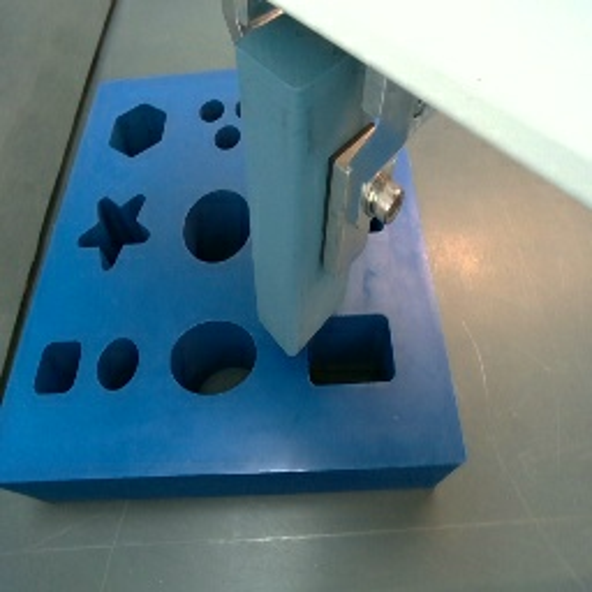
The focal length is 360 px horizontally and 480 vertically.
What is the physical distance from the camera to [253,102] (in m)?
0.11

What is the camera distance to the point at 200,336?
0.673 feet

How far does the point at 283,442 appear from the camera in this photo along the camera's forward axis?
0.17m

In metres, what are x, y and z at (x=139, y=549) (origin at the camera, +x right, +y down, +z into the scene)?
(-0.084, 0.105, 0.201)

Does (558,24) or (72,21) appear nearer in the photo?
(558,24)

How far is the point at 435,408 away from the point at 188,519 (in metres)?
0.14

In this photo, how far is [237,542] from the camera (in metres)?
0.20

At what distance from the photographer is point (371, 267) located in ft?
0.67

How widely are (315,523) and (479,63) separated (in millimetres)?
187

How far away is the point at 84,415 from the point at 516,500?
23.4cm

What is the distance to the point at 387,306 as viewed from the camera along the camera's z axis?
0.20 meters

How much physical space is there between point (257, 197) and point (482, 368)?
0.18 metres

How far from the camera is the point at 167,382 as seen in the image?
18.6 centimetres

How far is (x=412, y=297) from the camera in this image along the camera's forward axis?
0.20m

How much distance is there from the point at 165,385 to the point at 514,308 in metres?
0.23

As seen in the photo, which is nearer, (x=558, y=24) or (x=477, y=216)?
(x=558, y=24)

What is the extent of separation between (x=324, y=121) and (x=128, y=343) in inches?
5.83

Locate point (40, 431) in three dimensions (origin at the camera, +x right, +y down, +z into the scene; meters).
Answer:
(-0.125, 0.050, 0.180)

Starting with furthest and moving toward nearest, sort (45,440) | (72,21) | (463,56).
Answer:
(72,21) → (45,440) → (463,56)

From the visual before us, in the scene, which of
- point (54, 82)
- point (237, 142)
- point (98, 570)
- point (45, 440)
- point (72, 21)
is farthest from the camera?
point (72, 21)

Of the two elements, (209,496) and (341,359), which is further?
(341,359)

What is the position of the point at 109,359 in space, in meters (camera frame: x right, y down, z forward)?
(-0.099, 0.025, 0.199)

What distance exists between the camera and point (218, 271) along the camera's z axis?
0.21 metres
